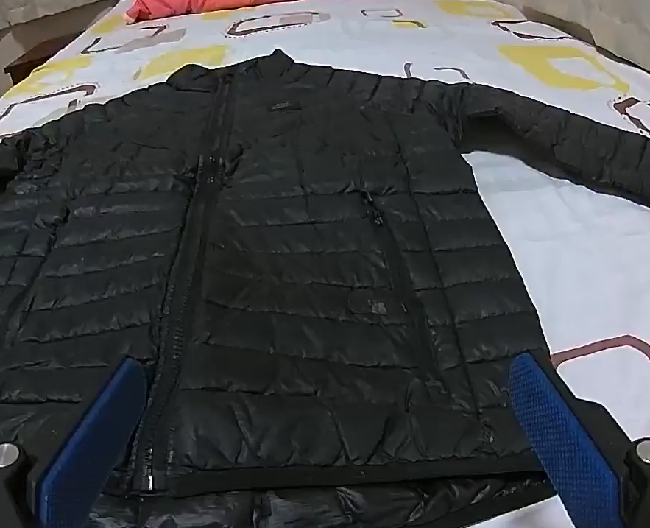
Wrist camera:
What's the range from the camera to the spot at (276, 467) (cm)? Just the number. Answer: 20.3
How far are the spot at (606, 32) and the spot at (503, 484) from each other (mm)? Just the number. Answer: 938
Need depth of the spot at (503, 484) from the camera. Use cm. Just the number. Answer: 20.8
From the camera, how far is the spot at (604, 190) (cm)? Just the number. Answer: 41.7
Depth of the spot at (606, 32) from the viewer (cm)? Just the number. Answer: 72.9
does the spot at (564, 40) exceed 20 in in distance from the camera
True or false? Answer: True.
